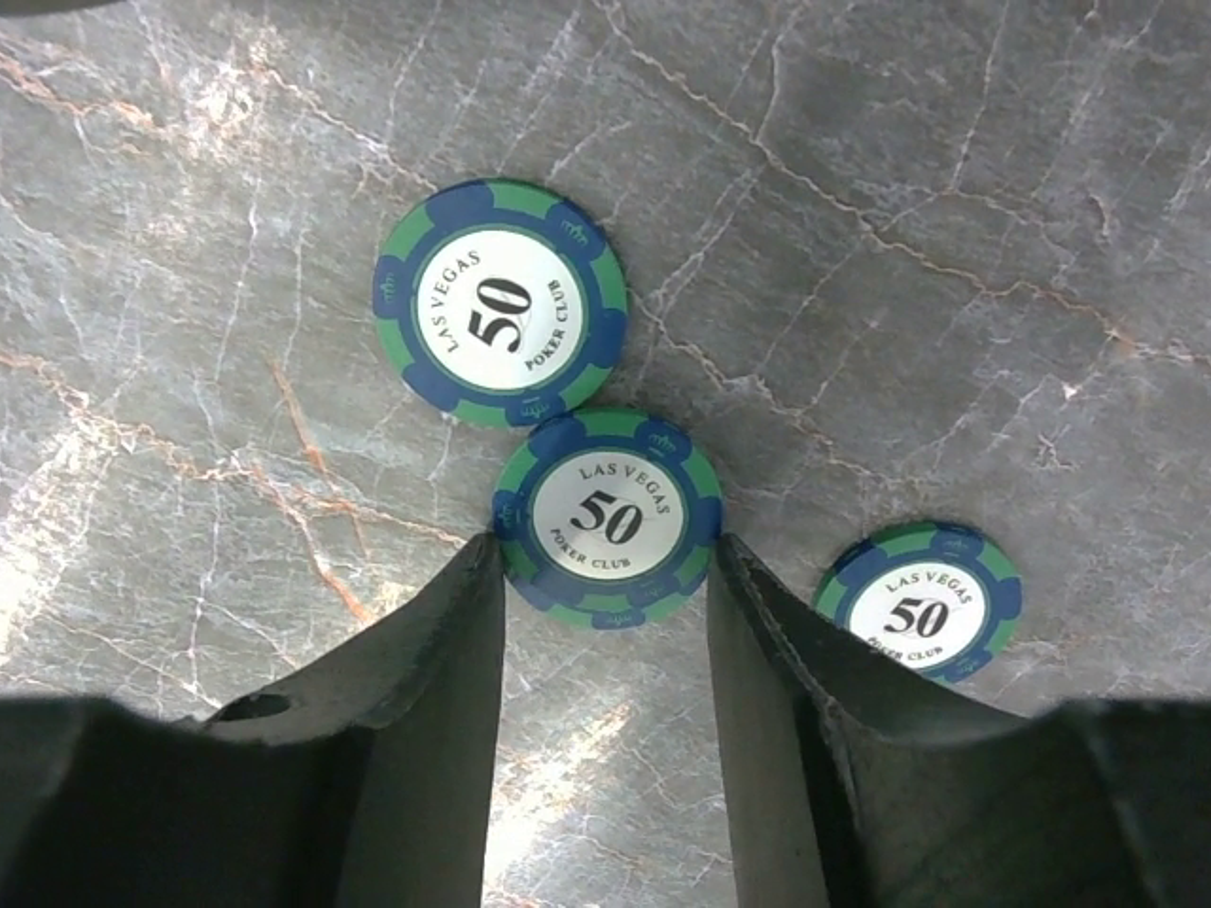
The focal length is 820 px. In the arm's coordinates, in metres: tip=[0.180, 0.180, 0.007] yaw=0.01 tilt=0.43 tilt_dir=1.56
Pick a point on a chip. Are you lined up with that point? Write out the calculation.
Chip: at (500, 282)
Going straight down, the gripper lands at: (608, 548)
Gap right in the picture ≈ -0.017 m
Gap up in the picture ≈ 0.049 m
Picture right, in the arm's axes = (cos(yaw), sin(yaw)) = (cos(0.01), sin(0.01)) = (1.000, 0.010)
Picture up, in the arm's axes = (-sin(yaw), cos(yaw)) = (-0.010, 1.000)
Move = gap right × picture right + gap up × picture up = -0.017 × (1.000, 0.010) + 0.049 × (-0.010, 1.000) = (-0.017, 0.049) m
New position = tip + move = (0.180, 0.180) + (-0.017, 0.049) = (0.163, 0.229) m
Length of the move = √((-0.017)² + 0.049²) = 0.052 m
Lined up (within 0.02 m)? 0.052 ≥ 0.02, so no
